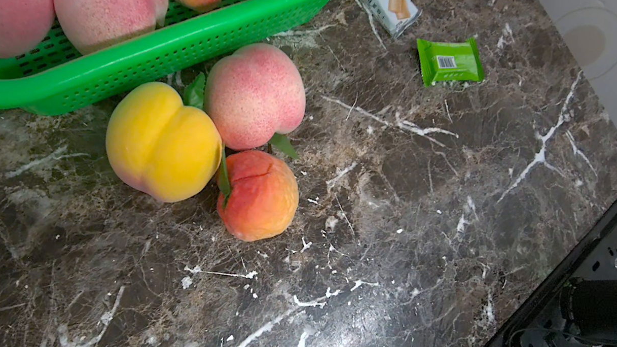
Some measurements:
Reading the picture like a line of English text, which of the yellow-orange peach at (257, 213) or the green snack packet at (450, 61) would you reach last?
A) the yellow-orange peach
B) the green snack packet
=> B)
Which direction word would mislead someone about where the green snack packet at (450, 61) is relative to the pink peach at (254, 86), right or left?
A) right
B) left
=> B)
